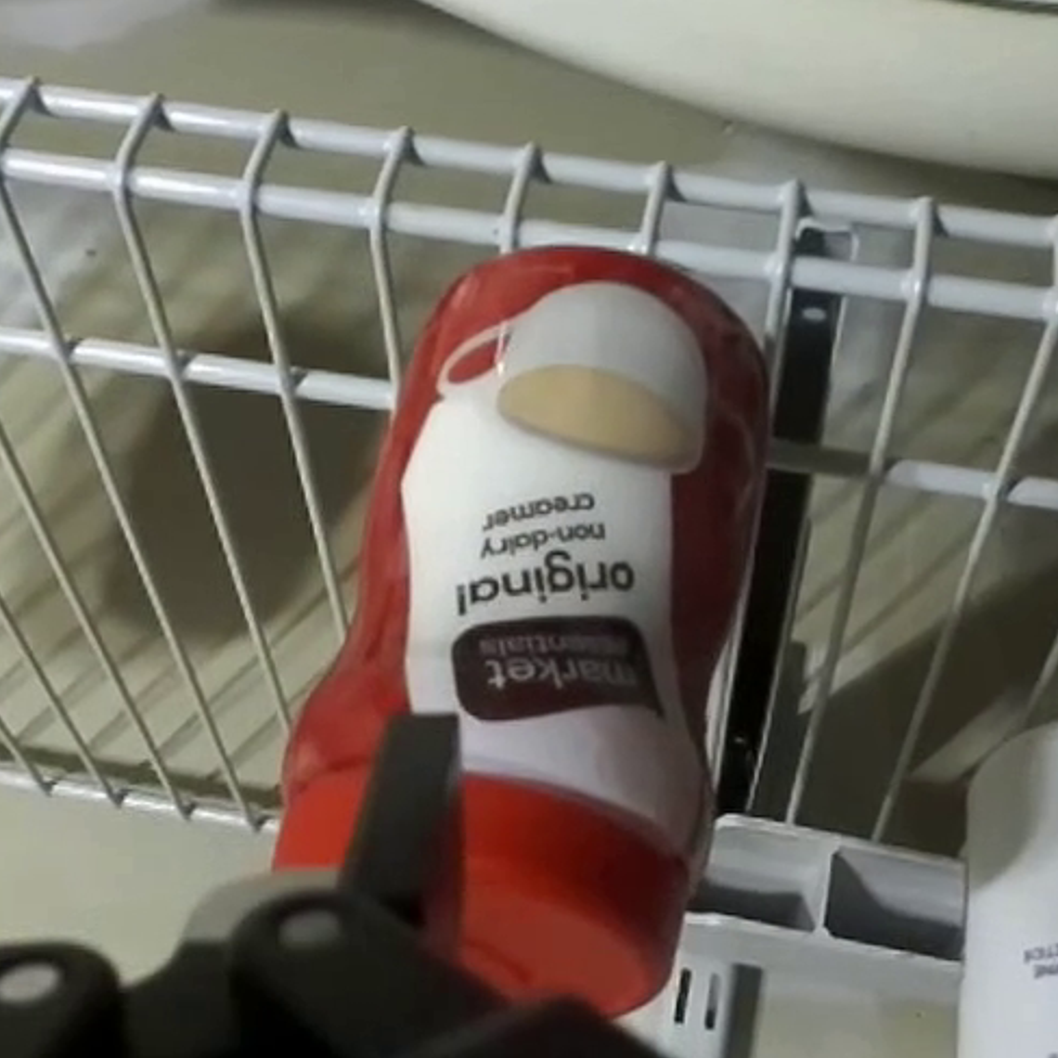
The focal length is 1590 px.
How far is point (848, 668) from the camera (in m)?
0.40
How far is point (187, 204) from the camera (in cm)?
30.5
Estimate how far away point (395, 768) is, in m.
0.14
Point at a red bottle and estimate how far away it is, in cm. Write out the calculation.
Location: (562, 501)
Endpoints: (360, 564), (715, 664)
Apparent size = √((715 − 360)² + (664 − 564)²) = 369 px
Actual size ≈ 6.2 cm
Depth = focal length × actual size / apparent size = 1590 × 6.2 / 369 = 26.7 cm
